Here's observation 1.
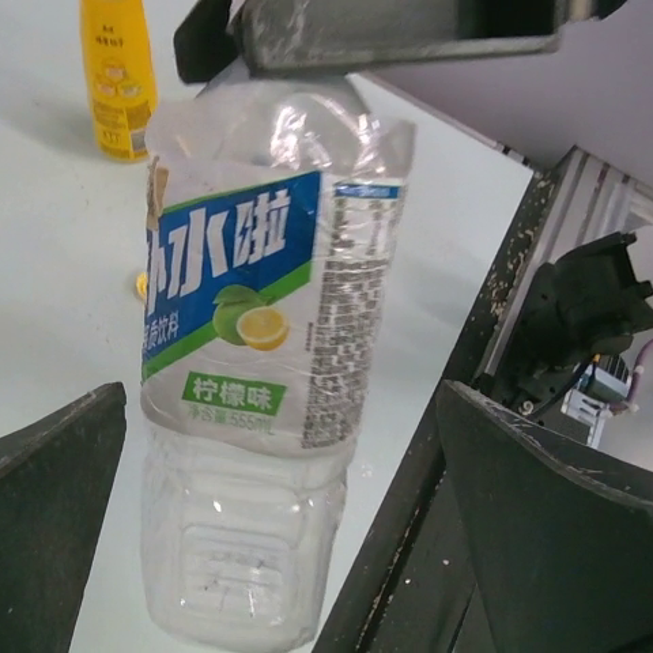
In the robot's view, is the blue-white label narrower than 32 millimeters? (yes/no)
No.
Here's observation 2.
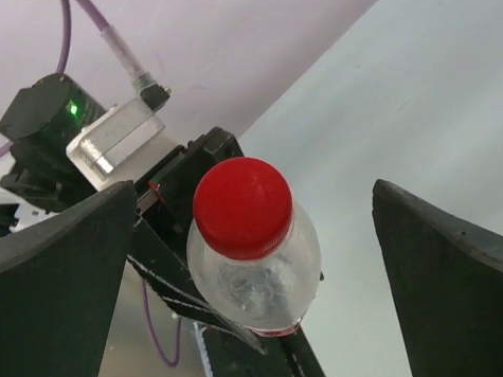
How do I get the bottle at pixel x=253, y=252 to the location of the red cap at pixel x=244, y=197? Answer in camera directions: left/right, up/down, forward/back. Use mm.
left 3, then up 16, then forward 4
